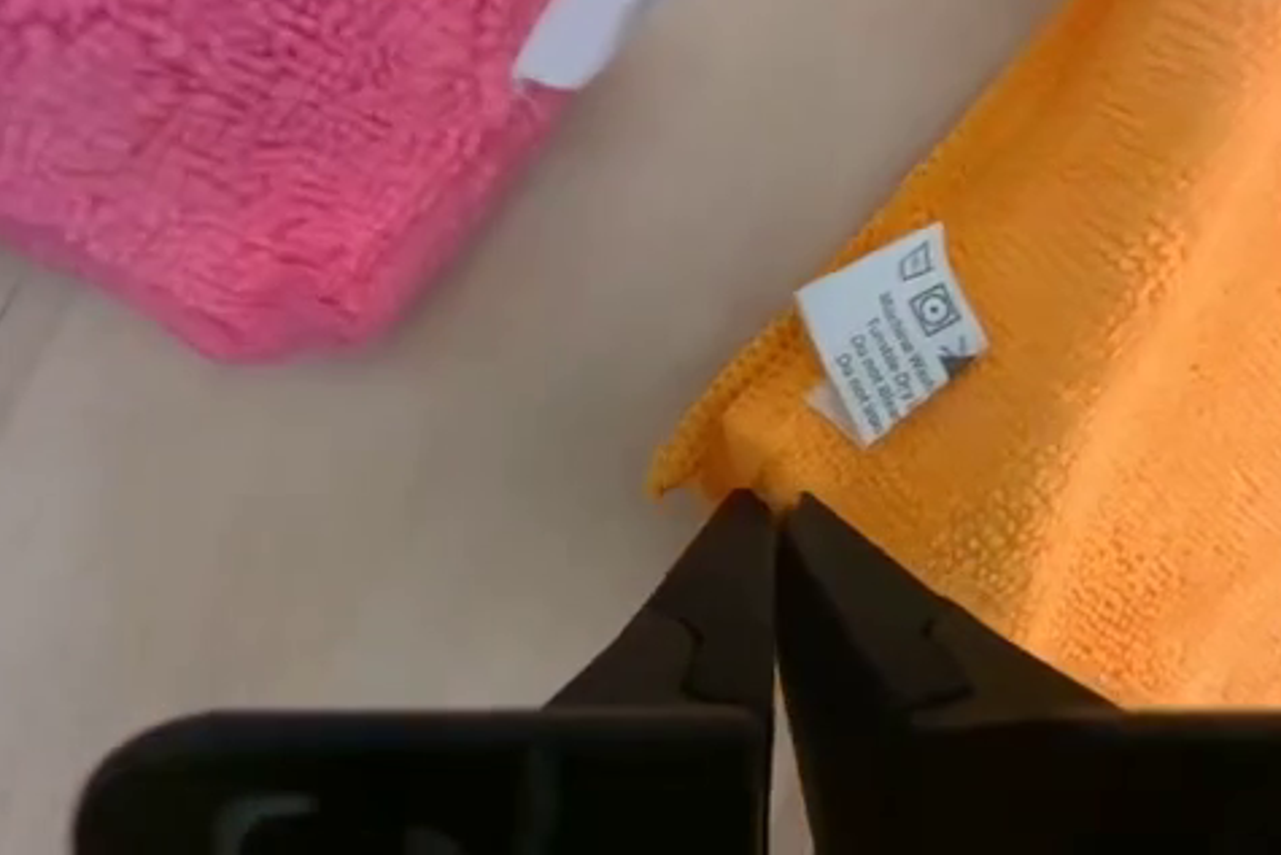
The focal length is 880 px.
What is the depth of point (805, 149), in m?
0.118
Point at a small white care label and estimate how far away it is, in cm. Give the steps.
Position in the image: (894, 333)
Endpoints: (826, 369), (966, 300)
Span in pixels = √((966 - 826)² + (369 - 300)²) = 156 px
Physical span ≈ 2.1 cm
Distance = focal length × physical span / span in pixels = 880 × 2.1 / 156 = 11.8 cm
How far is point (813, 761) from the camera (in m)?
0.085
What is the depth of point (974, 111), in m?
0.121
